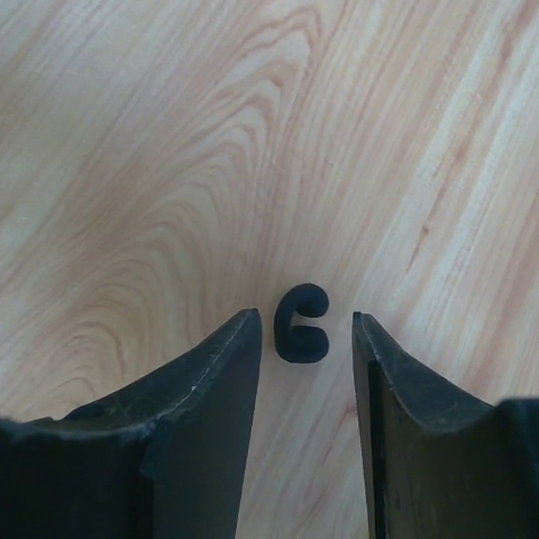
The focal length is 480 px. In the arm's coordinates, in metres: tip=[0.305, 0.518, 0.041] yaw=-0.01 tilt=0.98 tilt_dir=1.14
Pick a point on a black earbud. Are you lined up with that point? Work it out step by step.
Black earbud: at (301, 343)
Spot straight below the gripper: (280, 318)
Offset right in the image ≈ 0.008 m
Offset up in the image ≈ -0.009 m
Image right, in the arm's axes = (cos(yaw), sin(yaw)) = (cos(-0.01), sin(-0.01)) = (1.000, -0.010)
Image up, in the arm's axes = (-sin(yaw), cos(yaw)) = (0.010, 1.000)
Move = offset right × image right + offset up × image up = 0.008 × (1.000, -0.010) + (-0.009) × (0.010, 1.000) = (0.008, -0.009) m
New position = tip + move = (0.305, 0.518) + (0.008, -0.009) = (0.313, 0.509) m
Length of the move = √(0.008² + (-0.009)²) = 0.012 m
Lined up (within 0.02 m)? 0.012 < 0.02, so yes
